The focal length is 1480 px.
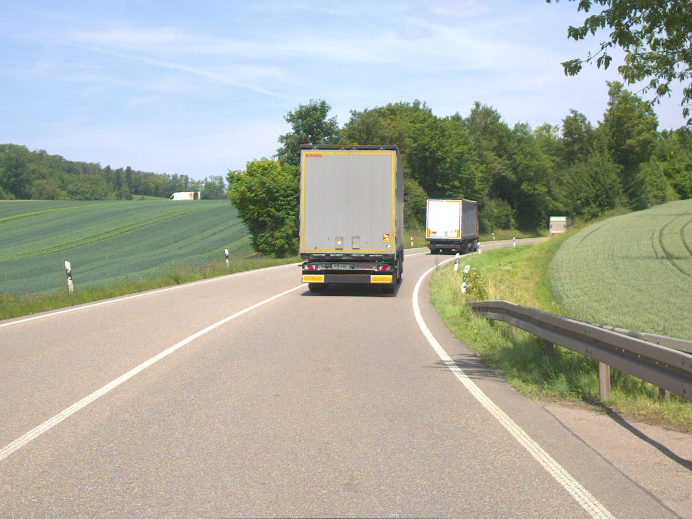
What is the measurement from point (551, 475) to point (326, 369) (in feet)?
25.9

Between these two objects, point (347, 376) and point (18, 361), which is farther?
point (18, 361)

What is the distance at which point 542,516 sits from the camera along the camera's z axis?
8.18m

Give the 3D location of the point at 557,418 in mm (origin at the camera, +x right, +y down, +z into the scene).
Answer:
(1834, 1362, 12869)

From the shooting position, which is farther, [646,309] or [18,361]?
[646,309]

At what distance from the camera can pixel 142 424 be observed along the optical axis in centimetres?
1221

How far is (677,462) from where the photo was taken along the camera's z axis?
1041 centimetres

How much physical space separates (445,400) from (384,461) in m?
4.19

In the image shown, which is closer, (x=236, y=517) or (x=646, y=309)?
(x=236, y=517)

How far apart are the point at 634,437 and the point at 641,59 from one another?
326 inches

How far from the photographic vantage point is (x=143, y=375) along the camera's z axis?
53.3 feet

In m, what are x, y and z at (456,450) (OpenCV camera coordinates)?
(0.80, 1.37, 10.75)

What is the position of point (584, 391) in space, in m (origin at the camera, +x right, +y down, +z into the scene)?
(2.38, 1.31, 14.85)

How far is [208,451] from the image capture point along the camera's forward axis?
34.6 feet

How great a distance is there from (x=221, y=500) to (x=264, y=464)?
1.28m

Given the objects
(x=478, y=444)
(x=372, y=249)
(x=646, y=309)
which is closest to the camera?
(x=478, y=444)

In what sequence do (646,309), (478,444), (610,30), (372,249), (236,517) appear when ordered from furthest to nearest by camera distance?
(646,309) → (372,249) → (610,30) → (478,444) → (236,517)

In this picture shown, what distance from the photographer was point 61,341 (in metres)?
21.7

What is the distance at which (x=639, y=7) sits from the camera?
632 inches

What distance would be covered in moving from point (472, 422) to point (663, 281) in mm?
58819

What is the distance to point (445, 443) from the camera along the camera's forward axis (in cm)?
1105

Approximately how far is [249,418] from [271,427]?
2.14ft

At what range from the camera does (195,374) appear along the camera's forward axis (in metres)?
16.4
